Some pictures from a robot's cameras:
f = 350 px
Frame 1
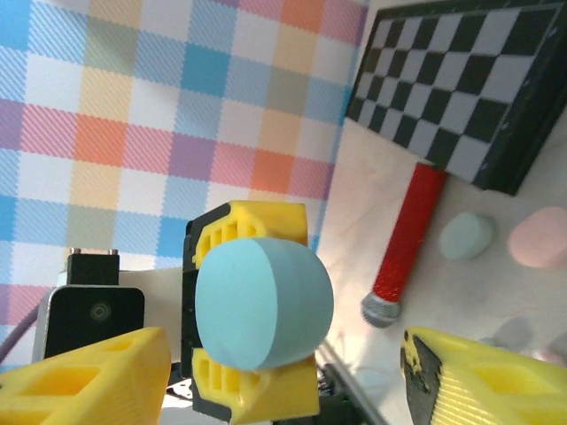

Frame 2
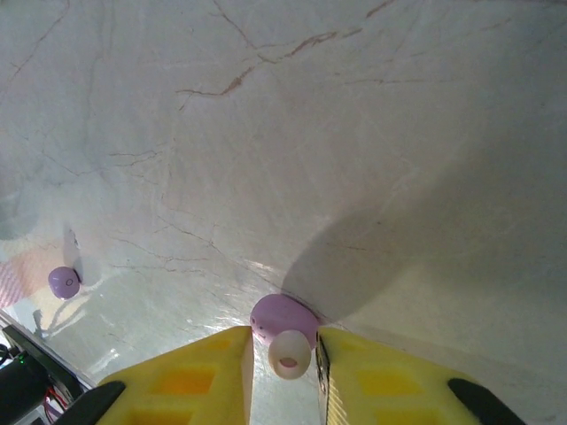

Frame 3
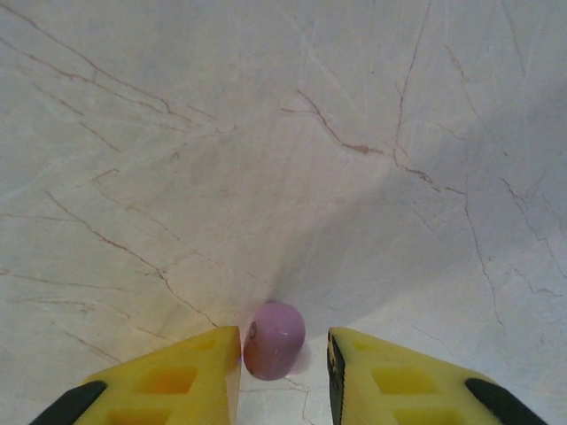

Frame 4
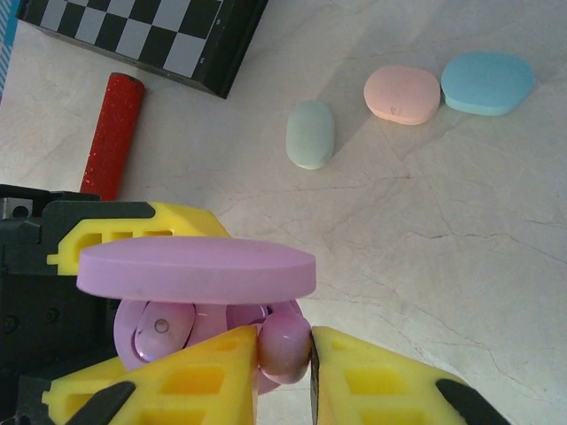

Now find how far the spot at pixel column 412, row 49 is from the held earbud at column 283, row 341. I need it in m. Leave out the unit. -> 0.297
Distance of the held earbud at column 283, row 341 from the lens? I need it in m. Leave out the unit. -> 0.086
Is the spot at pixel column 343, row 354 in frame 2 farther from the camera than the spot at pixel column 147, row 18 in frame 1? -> No
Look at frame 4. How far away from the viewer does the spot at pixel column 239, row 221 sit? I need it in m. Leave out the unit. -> 0.350
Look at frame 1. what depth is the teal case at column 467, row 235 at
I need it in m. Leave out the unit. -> 0.365
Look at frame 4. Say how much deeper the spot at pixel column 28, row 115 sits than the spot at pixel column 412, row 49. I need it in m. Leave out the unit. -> 0.217
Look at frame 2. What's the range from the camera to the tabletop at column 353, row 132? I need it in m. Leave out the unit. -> 0.074
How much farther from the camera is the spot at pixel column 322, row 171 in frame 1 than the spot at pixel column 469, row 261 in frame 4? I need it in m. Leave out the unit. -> 0.541
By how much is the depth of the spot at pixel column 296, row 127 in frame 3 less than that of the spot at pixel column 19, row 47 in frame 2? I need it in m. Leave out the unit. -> 0.067
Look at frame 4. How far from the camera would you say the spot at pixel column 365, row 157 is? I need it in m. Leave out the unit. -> 0.305
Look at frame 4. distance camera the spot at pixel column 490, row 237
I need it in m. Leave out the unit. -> 0.261
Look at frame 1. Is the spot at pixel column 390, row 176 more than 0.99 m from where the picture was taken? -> No
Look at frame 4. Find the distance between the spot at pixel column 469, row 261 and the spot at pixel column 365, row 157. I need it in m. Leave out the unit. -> 0.119
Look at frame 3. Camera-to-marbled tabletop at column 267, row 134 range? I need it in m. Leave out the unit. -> 0.074
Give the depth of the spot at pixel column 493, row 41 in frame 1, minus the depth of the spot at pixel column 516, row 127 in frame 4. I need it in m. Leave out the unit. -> 0.084
